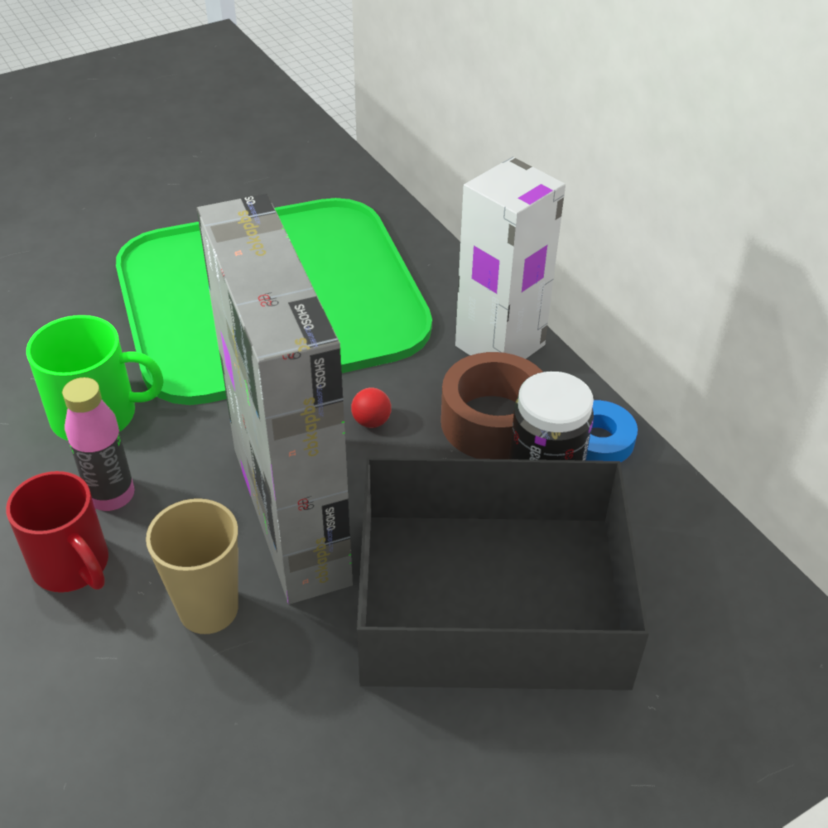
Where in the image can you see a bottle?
(97, 445)

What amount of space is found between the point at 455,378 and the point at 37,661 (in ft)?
1.507

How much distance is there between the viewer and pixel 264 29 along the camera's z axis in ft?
10.371

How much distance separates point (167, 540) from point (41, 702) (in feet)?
0.529

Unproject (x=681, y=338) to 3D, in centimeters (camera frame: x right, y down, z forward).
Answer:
(34.0, -9.6, 136.8)

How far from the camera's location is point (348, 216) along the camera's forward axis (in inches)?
52.42

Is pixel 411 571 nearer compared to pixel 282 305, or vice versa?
pixel 282 305

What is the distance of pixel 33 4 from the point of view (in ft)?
10.693

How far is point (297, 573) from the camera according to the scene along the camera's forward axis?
906 millimetres

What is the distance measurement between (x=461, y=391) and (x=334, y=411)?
31.5 cm

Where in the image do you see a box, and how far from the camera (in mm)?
(507, 259), 1032 mm

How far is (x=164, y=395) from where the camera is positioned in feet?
3.613

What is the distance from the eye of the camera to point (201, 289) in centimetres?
122.9

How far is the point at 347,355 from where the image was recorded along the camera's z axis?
3.782ft

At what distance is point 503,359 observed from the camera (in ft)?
3.557

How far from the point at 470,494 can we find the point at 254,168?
64.3cm

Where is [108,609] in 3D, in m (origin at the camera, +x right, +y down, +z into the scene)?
(-0.262, 0.168, 0.927)

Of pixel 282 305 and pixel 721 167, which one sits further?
pixel 721 167

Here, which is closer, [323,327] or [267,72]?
[323,327]
